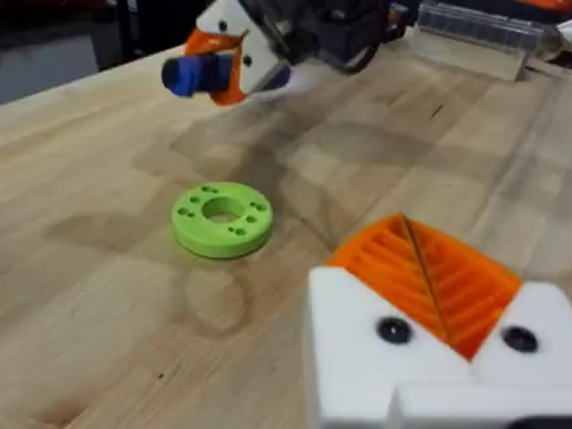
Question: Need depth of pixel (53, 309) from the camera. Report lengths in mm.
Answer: 353 mm

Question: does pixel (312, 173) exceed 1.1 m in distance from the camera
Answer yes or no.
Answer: no

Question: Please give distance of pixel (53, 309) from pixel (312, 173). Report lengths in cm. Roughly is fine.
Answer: 29 cm

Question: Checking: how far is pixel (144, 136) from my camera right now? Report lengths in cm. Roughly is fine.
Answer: 56 cm

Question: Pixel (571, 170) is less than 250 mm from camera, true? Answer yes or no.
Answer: no

